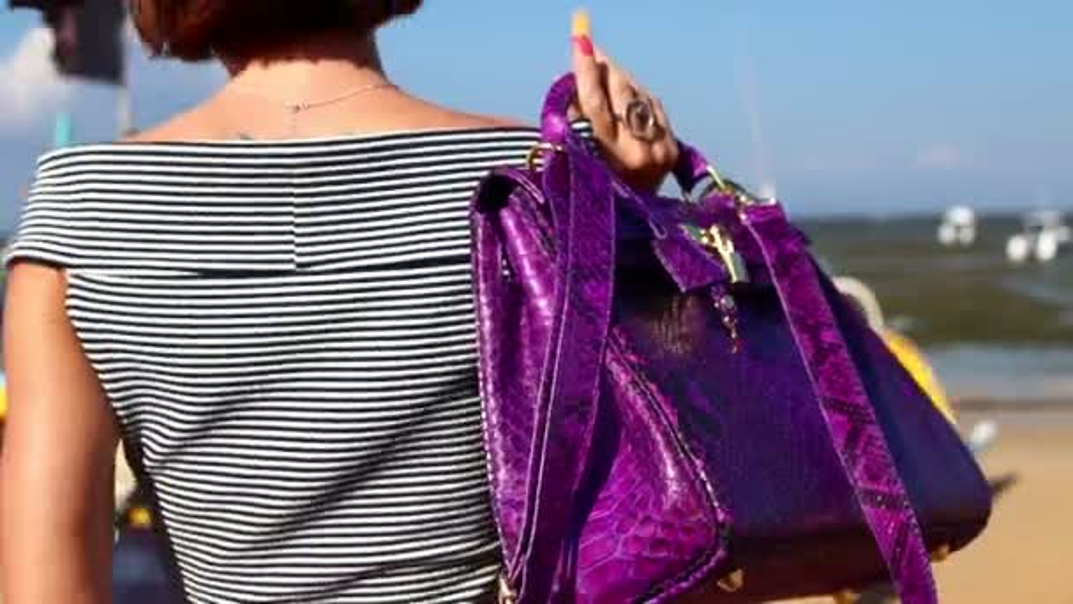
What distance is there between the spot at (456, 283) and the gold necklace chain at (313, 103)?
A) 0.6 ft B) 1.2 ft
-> A
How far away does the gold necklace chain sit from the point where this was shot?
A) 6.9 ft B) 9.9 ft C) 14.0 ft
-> A
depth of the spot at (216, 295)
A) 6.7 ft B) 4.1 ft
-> A
